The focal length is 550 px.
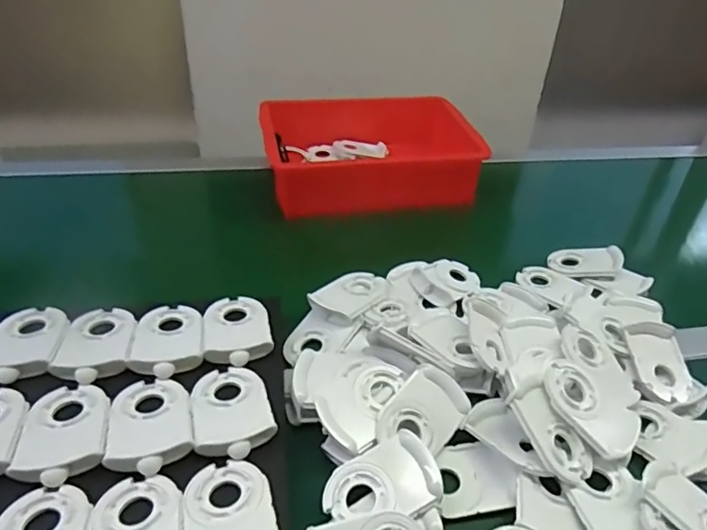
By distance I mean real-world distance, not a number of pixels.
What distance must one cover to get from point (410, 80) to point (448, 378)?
132.3cm

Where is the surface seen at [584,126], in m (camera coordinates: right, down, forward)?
(0.759, -0.455, 1.755)

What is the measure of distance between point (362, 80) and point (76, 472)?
1.365 metres

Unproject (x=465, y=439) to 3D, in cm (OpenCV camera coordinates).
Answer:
(9.3, 14.4, 44.7)

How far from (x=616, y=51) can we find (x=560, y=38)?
17.8 cm

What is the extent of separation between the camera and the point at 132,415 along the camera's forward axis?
419 millimetres

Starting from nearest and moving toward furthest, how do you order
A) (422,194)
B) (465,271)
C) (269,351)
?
(269,351) < (465,271) < (422,194)

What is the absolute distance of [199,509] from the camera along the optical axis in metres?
0.364

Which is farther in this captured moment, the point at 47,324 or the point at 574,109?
the point at 574,109

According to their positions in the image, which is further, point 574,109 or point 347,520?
point 574,109

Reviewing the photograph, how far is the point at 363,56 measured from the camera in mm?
1531

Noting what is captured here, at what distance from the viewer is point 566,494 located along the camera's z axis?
0.401m

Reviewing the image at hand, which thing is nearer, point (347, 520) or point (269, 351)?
point (347, 520)

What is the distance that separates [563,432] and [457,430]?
0.277 feet

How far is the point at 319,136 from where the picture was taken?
866 mm

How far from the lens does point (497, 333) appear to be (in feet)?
1.698

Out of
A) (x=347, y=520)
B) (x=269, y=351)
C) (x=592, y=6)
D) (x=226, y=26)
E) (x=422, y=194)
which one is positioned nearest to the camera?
(x=347, y=520)

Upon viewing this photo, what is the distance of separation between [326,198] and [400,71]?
1.016 meters

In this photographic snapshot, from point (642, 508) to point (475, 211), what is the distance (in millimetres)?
1289

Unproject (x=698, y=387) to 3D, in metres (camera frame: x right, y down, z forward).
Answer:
(0.323, 0.115, 0.495)

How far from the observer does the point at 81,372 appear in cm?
44.5

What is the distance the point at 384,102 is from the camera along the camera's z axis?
2.864 ft

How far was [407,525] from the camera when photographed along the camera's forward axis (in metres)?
0.374
